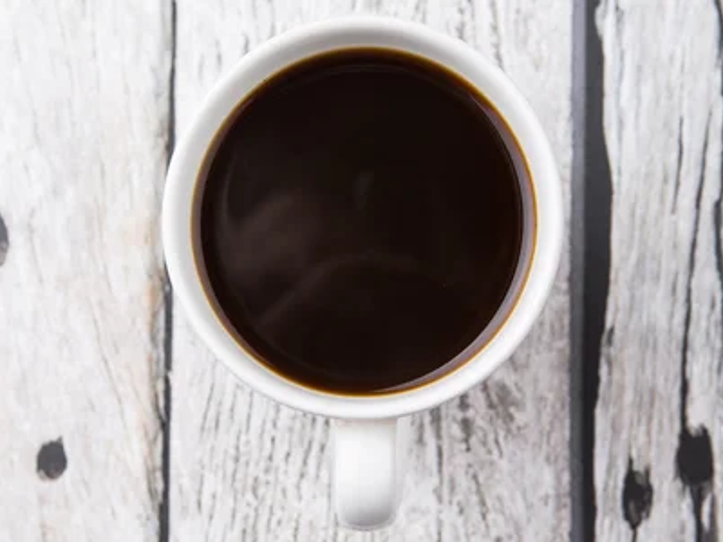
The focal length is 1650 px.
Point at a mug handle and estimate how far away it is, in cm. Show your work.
Position in the image: (366, 472)
Opposite edges: (366, 420), (366, 530)
Size in pixels = 530 - 420 = 110 px
Real size ≈ 2.4 cm
Distance from the camera = focal length · real size / size in pixels = 1650 · 2.4 / 110 = 36.0 cm
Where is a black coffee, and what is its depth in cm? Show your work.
Position in the image: (360, 219)
Opposite edges: (309, 385), (411, 56)
Size in pixels = √((411 - 309)² + (385 - 56)²) = 344 px
Real size ≈ 8.2 cm
Distance from the camera = focal length · real size / size in pixels = 1650 · 8.2 / 344 = 39.3 cm
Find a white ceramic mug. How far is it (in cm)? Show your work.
Position in the image: (384, 411)
Opposite edges: (362, 17), (373, 526)
Size in pixels = √((373 - 362)² + (526 - 17)²) = 509 px
Real size ≈ 11.3 cm
Distance from the camera = focal length · real size / size in pixels = 1650 · 11.3 / 509 = 36.6 cm
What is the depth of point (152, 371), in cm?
42.4
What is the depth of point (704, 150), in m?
0.418
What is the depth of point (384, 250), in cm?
39.4
